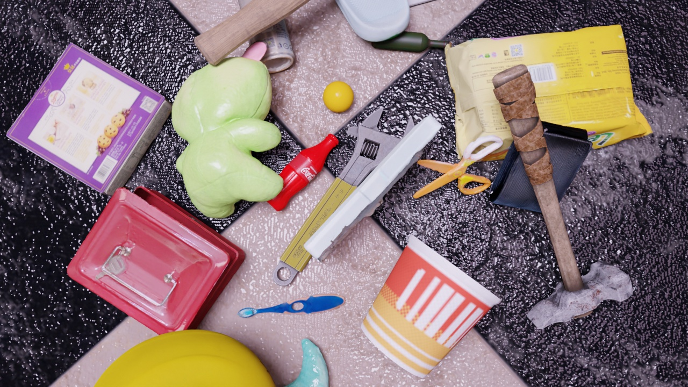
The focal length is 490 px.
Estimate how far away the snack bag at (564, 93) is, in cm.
62.7
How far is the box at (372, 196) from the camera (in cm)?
57.3
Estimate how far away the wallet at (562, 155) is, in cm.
59.9
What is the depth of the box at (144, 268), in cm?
58.9
